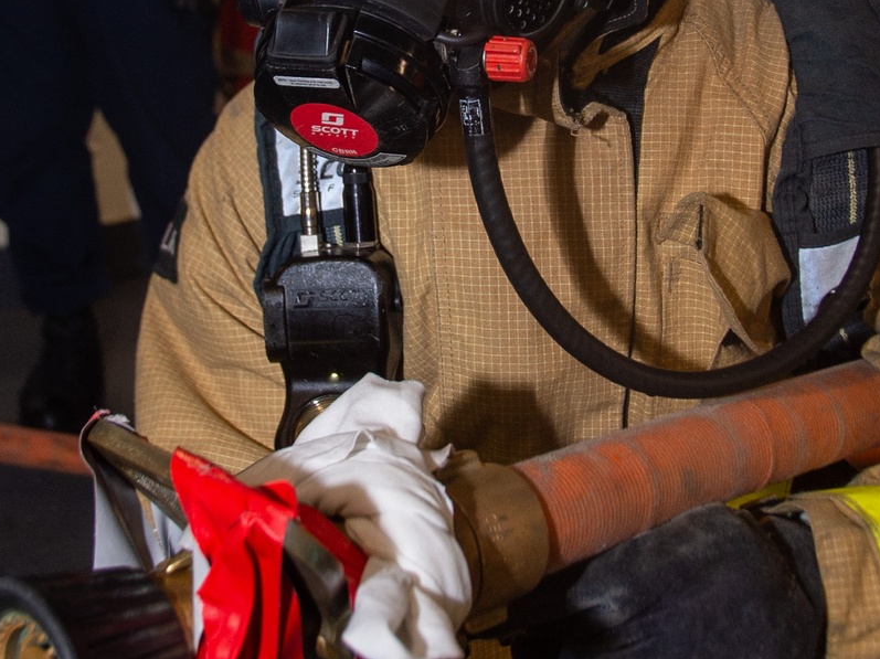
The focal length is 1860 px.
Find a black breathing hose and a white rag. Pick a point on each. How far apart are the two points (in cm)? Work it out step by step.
Black breathing hose: pixel (623, 363), depth ≈ 86.5 cm
White rag: pixel (392, 533), depth ≈ 70.5 cm
Difference across the image ≈ 10.8 cm
Depth difference = 86.5 - 70.5 = 16.0 cm
Distance = √(difference across the image² + depth difference²) = √(10.8² + 16.0²) = 19.3 cm
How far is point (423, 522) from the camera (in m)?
0.71
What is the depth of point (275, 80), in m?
0.88
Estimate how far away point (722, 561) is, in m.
0.82
